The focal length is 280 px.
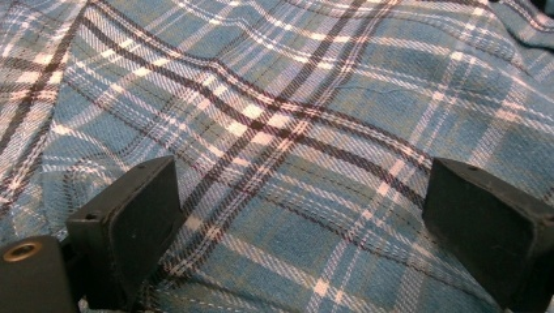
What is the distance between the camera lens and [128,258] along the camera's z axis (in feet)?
0.208

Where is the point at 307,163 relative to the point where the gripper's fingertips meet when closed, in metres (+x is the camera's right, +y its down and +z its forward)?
(0.001, -0.005, -0.014)

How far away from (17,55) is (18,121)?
0.136 ft

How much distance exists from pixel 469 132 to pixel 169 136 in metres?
0.110

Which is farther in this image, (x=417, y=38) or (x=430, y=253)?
(x=417, y=38)

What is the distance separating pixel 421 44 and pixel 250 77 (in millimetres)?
71

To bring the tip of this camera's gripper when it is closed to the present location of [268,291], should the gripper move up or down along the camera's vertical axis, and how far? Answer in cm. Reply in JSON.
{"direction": "down", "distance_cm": 3.2}

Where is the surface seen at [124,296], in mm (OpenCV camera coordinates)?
(-34, 31, 63)

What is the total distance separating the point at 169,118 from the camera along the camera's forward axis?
0.111m

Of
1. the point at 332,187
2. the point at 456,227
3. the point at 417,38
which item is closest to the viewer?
the point at 456,227

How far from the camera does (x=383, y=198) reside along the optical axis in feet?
0.311

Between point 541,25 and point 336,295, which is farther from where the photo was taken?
point 541,25

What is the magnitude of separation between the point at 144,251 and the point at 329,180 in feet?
0.195

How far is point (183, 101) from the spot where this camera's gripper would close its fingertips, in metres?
0.056

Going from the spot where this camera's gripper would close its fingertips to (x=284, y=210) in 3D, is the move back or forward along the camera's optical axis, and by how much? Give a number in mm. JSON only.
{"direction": "back", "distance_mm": 21}

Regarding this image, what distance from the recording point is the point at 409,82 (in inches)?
4.38

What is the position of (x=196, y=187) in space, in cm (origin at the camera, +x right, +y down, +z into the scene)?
(-2.8, 1.0, 9.8)

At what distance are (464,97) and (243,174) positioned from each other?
86 millimetres

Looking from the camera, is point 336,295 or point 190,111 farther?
point 190,111

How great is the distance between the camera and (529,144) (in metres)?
0.092

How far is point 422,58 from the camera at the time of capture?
0.113 metres

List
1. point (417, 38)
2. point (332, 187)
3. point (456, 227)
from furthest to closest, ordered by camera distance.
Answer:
point (417, 38) > point (332, 187) > point (456, 227)

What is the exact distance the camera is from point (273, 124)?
10.8cm

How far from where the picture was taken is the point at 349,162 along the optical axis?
0.100 m

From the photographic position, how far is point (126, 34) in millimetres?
132

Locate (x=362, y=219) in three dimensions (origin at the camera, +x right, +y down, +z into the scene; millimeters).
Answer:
(28, 20, 92)

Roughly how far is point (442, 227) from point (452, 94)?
0.178 feet
